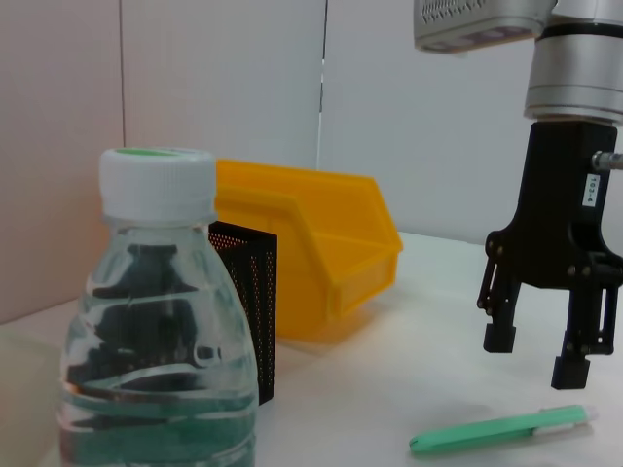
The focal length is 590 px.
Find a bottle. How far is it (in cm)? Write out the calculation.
Position in the image: (159, 369)
Endpoints: (80, 307), (241, 307)
Size in the image = 241 - 80 = 161 px
Actual size ≈ 4.5 cm
Depth = focal length · actual size / size in the image = 590 · 4.5 / 161 = 16.5 cm
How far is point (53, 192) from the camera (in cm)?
50.4
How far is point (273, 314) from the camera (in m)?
0.369
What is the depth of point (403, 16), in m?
0.814
